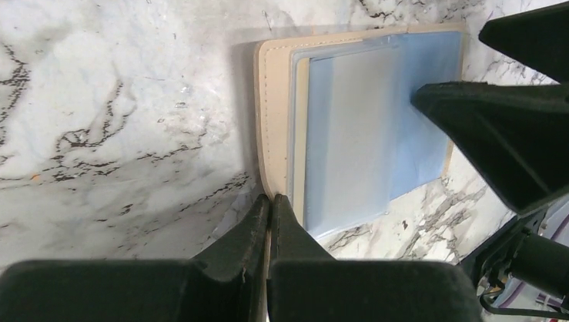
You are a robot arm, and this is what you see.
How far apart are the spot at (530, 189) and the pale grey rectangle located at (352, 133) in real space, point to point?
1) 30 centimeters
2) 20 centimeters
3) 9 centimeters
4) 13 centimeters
3
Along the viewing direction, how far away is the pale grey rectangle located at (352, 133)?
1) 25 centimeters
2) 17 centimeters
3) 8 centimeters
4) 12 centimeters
2
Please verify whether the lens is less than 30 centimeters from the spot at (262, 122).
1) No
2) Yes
2
